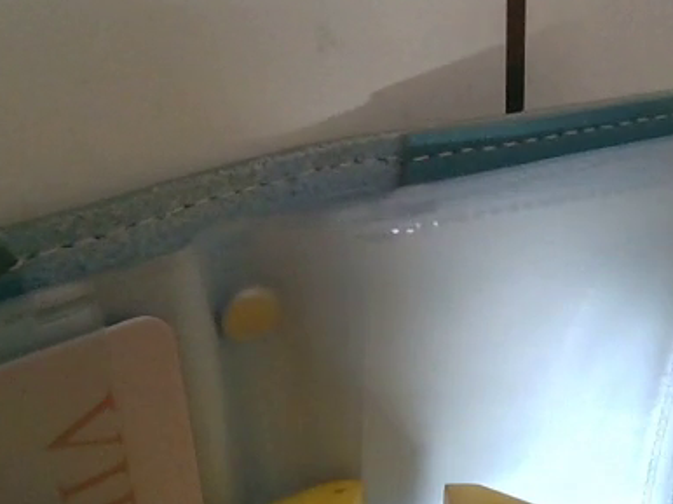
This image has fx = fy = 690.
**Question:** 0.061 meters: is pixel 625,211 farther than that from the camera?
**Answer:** Yes

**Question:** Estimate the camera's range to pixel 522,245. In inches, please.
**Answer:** Approximately 4 inches

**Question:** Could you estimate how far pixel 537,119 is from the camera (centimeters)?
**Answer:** Approximately 9 centimeters

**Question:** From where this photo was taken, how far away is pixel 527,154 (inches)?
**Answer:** Approximately 4 inches

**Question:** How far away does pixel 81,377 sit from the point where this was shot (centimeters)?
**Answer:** Approximately 7 centimeters

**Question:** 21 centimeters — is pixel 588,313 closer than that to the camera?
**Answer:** Yes

